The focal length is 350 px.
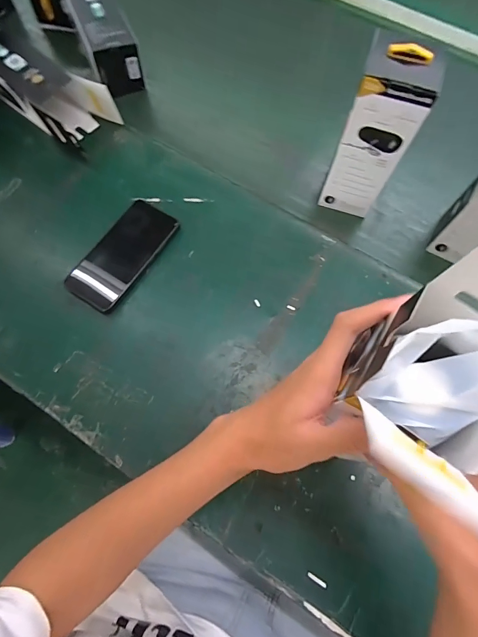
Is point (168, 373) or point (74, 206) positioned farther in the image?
point (74, 206)

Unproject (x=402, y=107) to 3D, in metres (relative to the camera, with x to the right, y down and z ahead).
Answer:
(0.171, -0.220, 0.364)

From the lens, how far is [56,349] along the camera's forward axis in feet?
1.427

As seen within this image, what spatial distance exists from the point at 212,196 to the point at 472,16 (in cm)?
129.7

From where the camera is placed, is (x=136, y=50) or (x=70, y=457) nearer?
(x=136, y=50)

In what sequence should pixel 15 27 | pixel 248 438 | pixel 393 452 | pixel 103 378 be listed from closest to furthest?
pixel 393 452, pixel 248 438, pixel 103 378, pixel 15 27

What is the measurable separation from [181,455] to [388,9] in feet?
3.169

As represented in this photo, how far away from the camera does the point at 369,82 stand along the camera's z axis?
0.354 m

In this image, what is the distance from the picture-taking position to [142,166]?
1.752 ft

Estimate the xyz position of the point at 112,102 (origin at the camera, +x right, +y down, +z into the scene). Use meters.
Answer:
(-0.196, -0.335, 0.540)

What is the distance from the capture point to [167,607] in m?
0.397

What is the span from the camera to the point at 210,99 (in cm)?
72.9

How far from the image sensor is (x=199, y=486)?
0.962 ft

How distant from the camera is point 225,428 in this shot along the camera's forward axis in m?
0.292

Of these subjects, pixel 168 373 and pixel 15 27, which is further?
pixel 15 27

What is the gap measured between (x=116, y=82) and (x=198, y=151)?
7.20 inches

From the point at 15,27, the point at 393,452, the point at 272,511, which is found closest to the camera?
the point at 393,452

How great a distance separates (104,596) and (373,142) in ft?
1.789

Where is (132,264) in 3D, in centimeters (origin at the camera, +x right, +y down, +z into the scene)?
(-14.4, -7.3, 46.8)

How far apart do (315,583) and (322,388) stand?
0.823 ft

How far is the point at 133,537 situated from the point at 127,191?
1.422ft

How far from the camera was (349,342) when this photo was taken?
25.0cm

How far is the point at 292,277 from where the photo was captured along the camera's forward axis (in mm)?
482
